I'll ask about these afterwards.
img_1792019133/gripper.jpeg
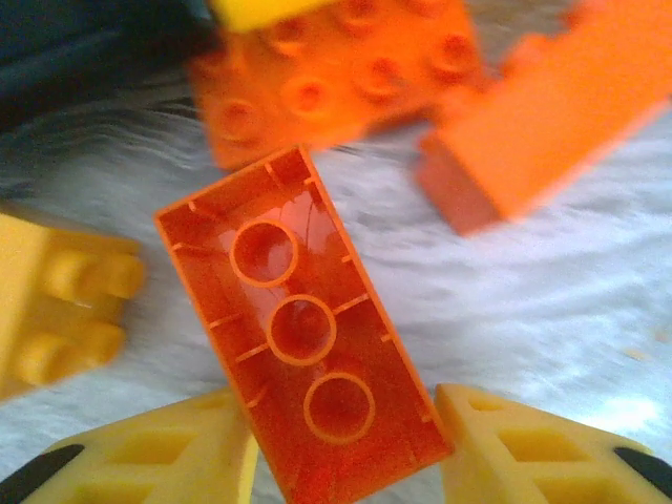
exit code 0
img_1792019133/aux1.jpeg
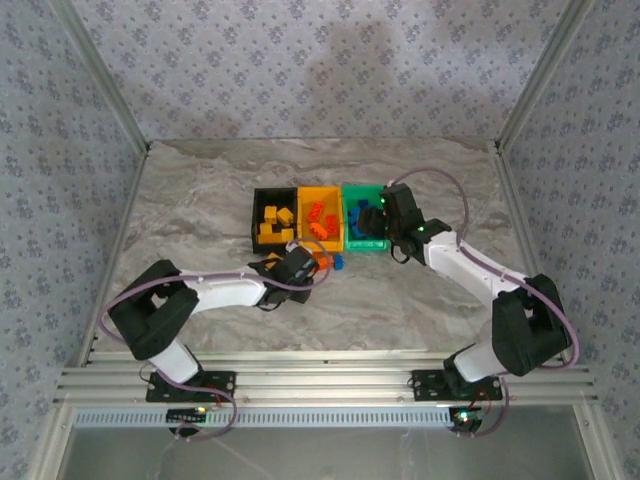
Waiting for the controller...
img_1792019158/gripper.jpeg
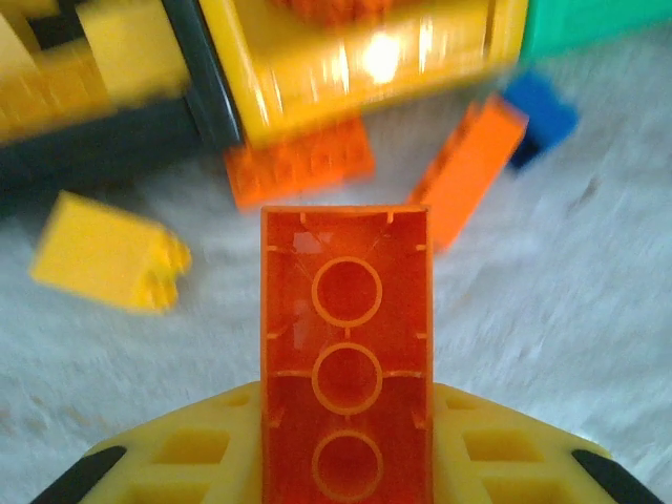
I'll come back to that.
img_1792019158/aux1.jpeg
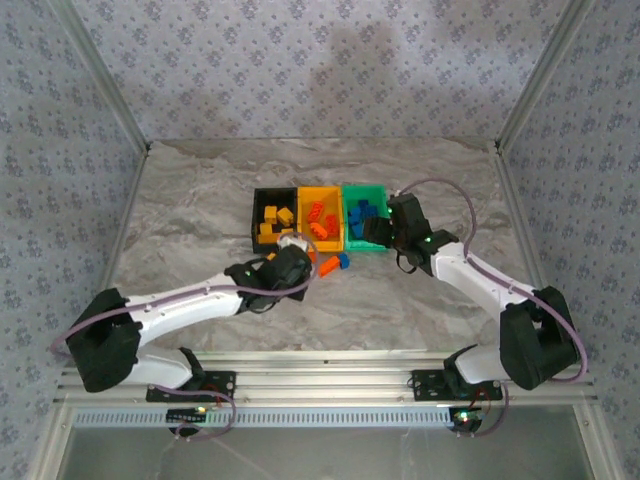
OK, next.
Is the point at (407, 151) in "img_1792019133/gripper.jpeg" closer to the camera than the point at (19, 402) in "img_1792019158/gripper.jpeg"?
Yes.

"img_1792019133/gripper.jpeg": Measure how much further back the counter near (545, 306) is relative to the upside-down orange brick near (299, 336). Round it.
~2 centimetres.

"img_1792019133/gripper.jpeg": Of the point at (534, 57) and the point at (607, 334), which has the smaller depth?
The point at (534, 57).

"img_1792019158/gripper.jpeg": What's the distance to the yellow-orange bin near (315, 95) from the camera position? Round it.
~16 centimetres.

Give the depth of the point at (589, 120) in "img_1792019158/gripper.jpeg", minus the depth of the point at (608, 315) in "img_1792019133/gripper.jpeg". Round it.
11 centimetres.

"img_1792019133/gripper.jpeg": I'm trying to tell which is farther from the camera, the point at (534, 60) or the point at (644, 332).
The point at (644, 332).

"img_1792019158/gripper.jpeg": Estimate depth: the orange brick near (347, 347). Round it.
~7 centimetres.

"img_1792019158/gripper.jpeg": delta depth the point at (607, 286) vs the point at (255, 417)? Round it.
~12 centimetres.

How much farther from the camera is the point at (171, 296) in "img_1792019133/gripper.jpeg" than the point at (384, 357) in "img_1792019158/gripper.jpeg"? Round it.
2 centimetres.

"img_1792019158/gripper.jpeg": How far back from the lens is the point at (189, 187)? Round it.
~19 centimetres.

